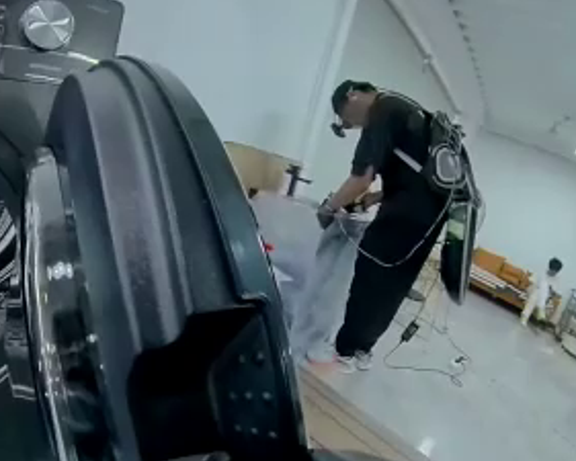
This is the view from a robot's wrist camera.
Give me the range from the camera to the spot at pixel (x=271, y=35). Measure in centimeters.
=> 146.5 cm.
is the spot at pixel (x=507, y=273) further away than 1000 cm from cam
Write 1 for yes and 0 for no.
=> 0
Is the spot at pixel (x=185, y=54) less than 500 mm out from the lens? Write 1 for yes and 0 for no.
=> 0
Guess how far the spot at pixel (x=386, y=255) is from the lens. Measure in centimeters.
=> 131.4 cm.
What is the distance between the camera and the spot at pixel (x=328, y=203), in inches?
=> 56.6 in.
